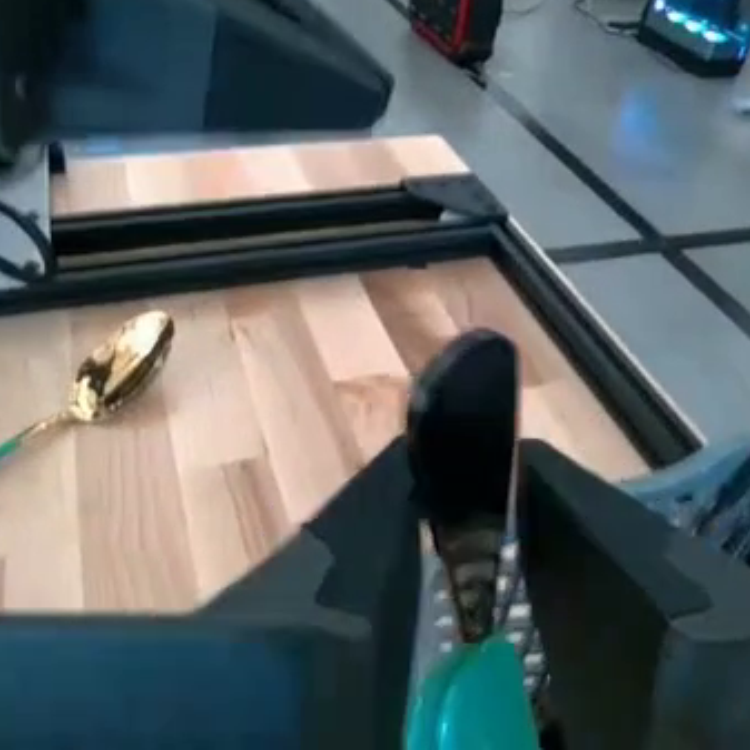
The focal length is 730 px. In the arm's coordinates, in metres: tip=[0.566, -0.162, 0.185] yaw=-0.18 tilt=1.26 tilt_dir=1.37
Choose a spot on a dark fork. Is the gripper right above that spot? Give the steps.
Dark fork: at (466, 430)
Spot straight below the gripper: (472, 468)
Error right in the image ≈ -0.004 m
Error up in the image ≈ -0.007 m, ignoring height (the point only appears above the landing spot because of the viewpoint)
Image right, in the arm's axes = (cos(yaw), sin(yaw)) = (cos(-0.18), sin(-0.18)) = (0.984, -0.179)
Image up, in the arm's axes = (-sin(yaw), cos(yaw)) = (0.179, 0.984)
Move = error right × image right + error up × image up = -0.004 × (0.984, -0.179) + (-0.007) × (0.179, 0.984) = (-0.005, -0.006) m
Target = tip + move = (0.566, -0.162) + (-0.005, -0.006) = (0.561, -0.168) m
Distance to move = √((-0.005)² + (-0.006)²) = 0.008 m
Lined up (within 0.02 m)? 0.008 < 0.02, so yes
